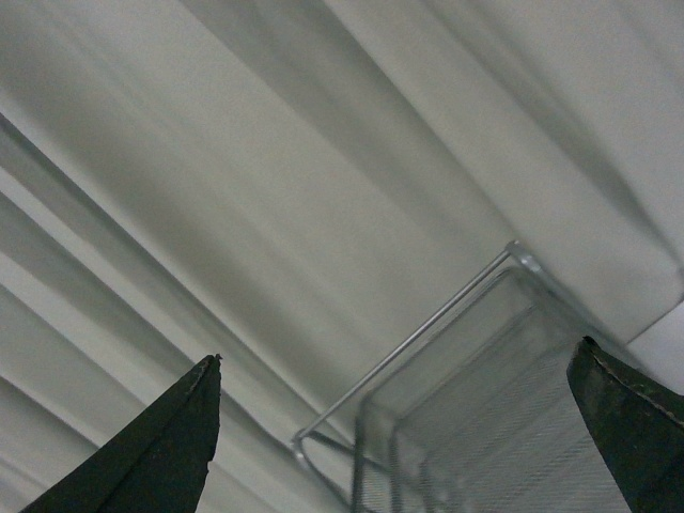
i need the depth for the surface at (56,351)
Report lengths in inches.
The depth of the surface at (56,351) is 21.8 in.
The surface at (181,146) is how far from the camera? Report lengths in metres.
Along the camera's viewing axis, the surface at (181,146) is 0.496 m out.
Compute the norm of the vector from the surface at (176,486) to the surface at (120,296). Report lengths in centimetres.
A string stretched from the surface at (176,486) to the surface at (120,296) would measure 51.5 cm.
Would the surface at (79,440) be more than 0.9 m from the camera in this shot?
no
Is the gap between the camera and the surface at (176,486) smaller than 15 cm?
yes
